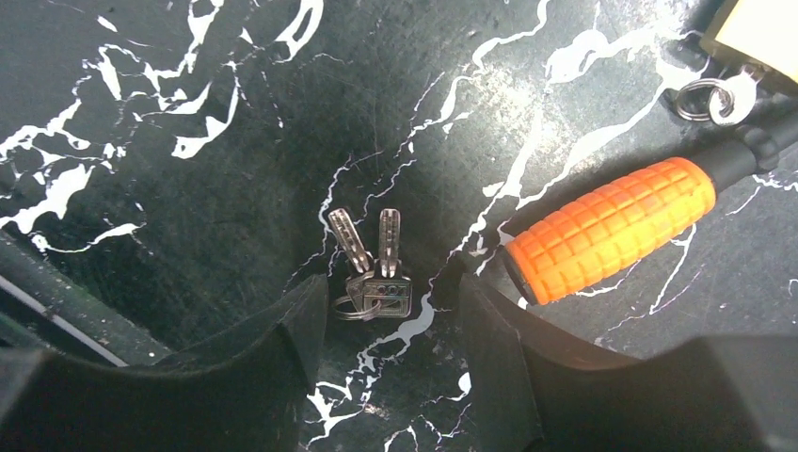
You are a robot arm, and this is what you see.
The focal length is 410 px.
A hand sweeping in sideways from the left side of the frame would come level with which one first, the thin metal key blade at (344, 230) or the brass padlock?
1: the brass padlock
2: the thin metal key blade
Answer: 2
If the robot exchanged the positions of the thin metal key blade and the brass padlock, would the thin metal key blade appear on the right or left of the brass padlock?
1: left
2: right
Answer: 2
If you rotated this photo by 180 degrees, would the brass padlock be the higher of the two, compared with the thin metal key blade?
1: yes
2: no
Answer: 2
